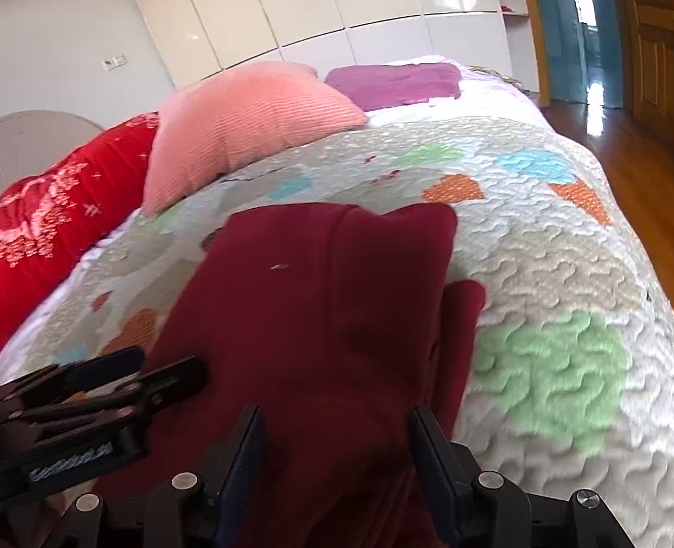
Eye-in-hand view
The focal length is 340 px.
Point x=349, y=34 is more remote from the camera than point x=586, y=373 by 1329 mm.
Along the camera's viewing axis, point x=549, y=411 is 139 mm out.
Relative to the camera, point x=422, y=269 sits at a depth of 159 mm.
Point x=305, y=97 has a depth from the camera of 510 mm.
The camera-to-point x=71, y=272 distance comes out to 540 mm.
